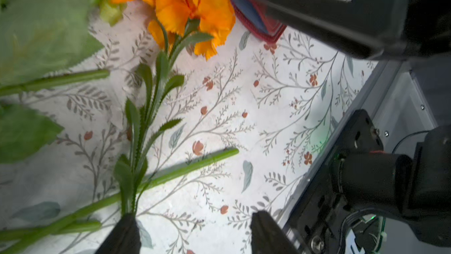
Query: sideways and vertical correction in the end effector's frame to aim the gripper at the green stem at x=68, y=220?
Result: 77 millimeters left, 39 millimeters down
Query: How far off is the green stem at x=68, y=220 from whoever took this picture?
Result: 138 millimeters
